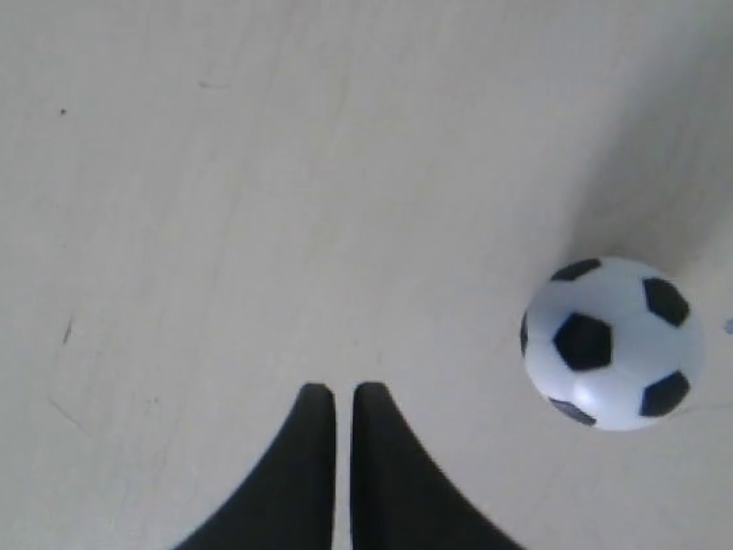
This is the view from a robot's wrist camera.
point [608, 548] to point [311, 478] depth separation (mm)	91
point [413, 315] to point [373, 400] depth separation (mm)	53
point [284, 190] / point [413, 315] distance (mm)	44
depth of point [169, 249] (mm)	164
point [104, 267] distance to camera (mm)	167
measured distance point [311, 478] to point [169, 249] (mm)	96
